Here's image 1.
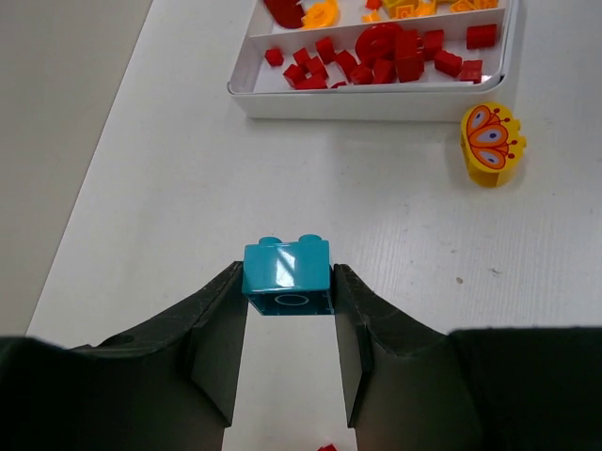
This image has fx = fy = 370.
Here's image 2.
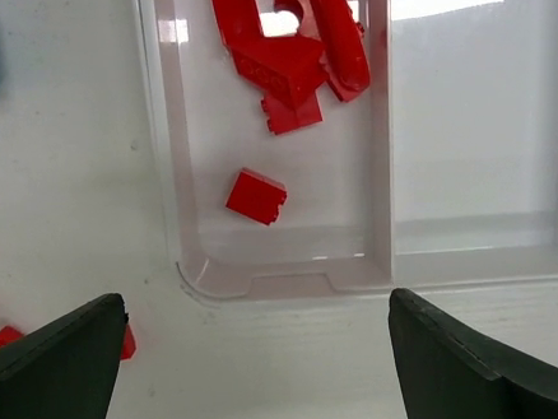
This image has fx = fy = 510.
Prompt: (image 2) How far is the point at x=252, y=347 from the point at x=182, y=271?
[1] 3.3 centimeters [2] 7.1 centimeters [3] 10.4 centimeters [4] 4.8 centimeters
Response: [2]

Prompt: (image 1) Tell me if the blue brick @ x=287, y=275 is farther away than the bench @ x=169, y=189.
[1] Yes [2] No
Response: [2]

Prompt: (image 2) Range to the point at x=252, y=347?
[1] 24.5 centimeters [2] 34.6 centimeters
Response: [1]

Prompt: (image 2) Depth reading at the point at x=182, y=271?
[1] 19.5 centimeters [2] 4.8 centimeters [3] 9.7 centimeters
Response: [1]

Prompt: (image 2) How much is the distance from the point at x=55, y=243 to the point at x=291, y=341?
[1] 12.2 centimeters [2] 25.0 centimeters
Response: [1]

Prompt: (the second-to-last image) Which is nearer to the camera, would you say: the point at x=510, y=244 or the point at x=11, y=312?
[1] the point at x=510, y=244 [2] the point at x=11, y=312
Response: [1]

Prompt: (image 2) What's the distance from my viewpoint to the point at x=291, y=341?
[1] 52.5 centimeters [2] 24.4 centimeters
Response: [2]

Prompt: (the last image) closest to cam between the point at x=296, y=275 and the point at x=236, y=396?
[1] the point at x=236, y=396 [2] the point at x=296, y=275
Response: [2]

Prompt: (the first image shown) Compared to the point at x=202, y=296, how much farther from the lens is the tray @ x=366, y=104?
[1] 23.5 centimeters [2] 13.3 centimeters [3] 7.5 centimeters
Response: [1]

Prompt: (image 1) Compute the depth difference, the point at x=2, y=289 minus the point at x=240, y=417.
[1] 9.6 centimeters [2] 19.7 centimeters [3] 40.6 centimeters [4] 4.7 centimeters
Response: [1]

